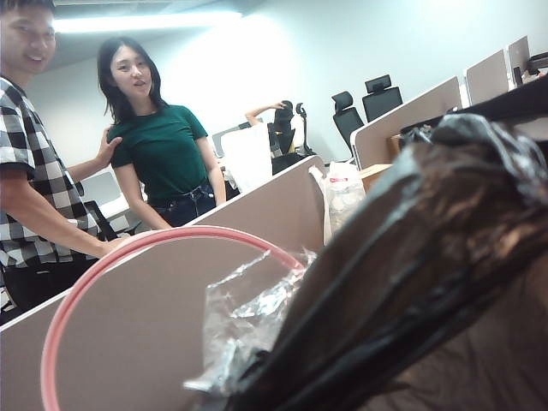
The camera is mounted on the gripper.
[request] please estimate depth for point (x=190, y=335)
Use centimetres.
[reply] Around 69.0 cm.
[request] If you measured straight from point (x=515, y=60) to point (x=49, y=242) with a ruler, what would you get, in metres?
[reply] 3.508 m or so.
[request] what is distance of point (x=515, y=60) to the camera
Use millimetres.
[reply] Roughly 3146 mm from the viewpoint.
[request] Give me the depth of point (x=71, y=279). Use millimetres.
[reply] Roughly 1152 mm from the viewpoint.
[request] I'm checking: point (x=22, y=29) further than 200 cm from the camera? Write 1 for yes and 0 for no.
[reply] 0
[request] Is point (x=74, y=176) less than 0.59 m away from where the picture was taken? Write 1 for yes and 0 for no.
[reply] 0
